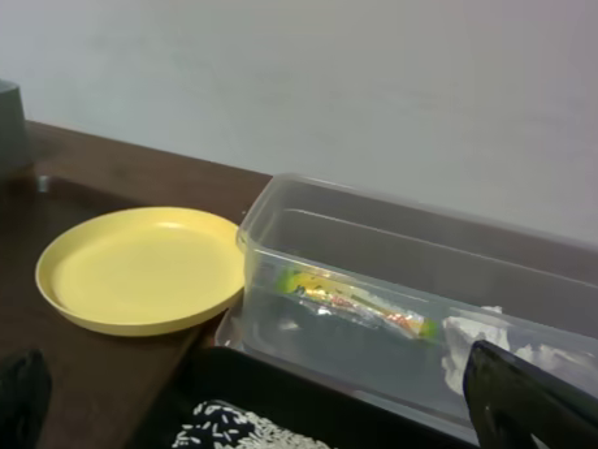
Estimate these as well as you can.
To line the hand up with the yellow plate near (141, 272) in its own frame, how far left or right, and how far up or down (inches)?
Left: 3.9 in, down: 5.0 in.
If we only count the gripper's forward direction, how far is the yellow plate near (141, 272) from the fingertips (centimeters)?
Approximately 26.1 cm.
